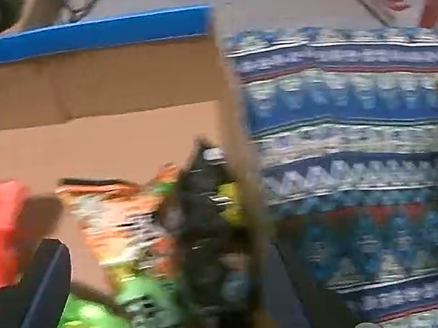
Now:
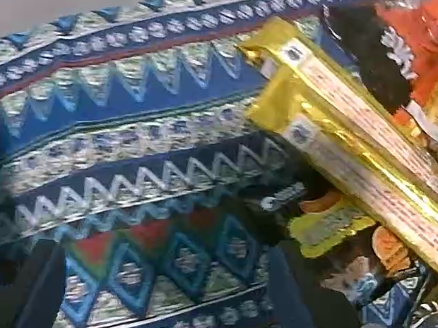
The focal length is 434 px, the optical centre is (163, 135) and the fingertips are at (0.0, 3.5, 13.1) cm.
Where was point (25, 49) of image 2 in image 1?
[274, 45]
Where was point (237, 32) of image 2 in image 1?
[434, 70]
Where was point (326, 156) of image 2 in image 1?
out of view
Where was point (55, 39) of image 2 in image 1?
[302, 43]
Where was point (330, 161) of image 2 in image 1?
out of view
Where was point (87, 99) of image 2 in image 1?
[331, 98]
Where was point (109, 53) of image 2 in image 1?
[347, 65]
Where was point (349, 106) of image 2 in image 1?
out of view
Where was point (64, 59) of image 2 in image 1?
[313, 61]
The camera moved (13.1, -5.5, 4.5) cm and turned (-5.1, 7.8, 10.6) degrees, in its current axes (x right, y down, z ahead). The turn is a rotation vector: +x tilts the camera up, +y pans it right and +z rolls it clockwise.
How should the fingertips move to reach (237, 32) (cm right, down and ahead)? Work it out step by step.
Match in image 1: (434, 70)
Lens distortion: too large to triangulate
Estimated depth ≈ 31.7 cm
Right of the camera ≈ 5.5 cm
Down from the camera ≈ -7.8 cm
Offset = (right, down, depth) - fingertips = (5.5, -7.8, 31.7) - (0.0, 3.5, 13.1) = (5.5, -11.3, 18.6) cm
Between the fingers? no
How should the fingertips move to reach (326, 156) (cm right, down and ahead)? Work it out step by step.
Match in image 1: out of view, so can't triangulate
Estimated depth ≈ 24.3 cm
Right of the camera ≈ 9.6 cm
Down from the camera ≈ 1.3 cm
Offset = (right, down, depth) - fingertips = (9.6, 1.3, 24.3) - (0.0, 3.5, 13.1) = (9.6, -2.2, 11.2) cm
Between the fingers? no
